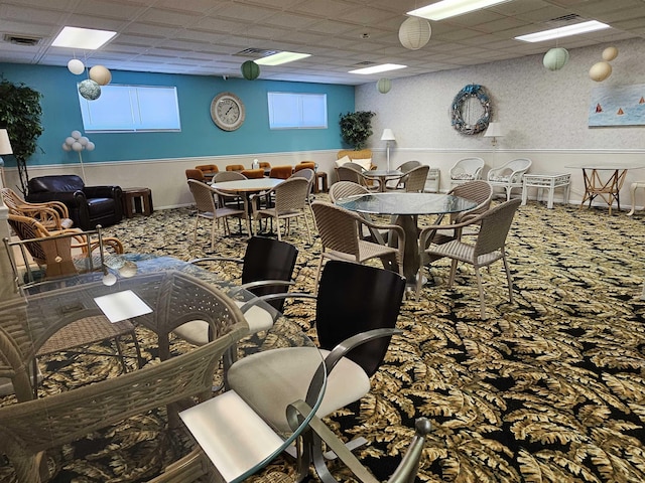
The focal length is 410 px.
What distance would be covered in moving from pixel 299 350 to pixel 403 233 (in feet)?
6.58

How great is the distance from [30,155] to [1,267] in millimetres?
5057

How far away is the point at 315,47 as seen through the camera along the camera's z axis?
6.07 m

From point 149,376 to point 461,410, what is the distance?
1.55m

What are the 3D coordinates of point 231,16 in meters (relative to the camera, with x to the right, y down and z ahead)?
(-0.99, -2.45, 4.44)

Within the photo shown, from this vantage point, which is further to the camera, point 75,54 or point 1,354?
point 75,54

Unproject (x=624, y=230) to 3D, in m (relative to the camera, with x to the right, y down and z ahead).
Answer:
(3.96, -0.14, 5.36)

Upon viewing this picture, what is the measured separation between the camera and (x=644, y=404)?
2.01m

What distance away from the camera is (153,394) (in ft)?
3.43

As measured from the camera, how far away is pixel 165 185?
8.28 metres

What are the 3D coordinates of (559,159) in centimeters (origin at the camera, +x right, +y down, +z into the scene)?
(432, -150, 745)

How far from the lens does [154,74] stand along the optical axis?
25.6ft

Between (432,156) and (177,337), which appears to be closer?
(177,337)

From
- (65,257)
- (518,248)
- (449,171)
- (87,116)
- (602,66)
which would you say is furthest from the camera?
(449,171)

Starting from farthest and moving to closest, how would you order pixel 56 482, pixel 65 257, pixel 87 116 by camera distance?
pixel 87 116
pixel 65 257
pixel 56 482

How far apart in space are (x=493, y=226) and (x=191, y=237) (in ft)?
13.7

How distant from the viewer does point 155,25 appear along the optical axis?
4652 millimetres

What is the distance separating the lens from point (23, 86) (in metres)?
6.46

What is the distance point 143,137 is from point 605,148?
8.29 metres

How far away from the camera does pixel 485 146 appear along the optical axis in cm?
850

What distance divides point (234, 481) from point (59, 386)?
0.71 metres

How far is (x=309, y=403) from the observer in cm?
114
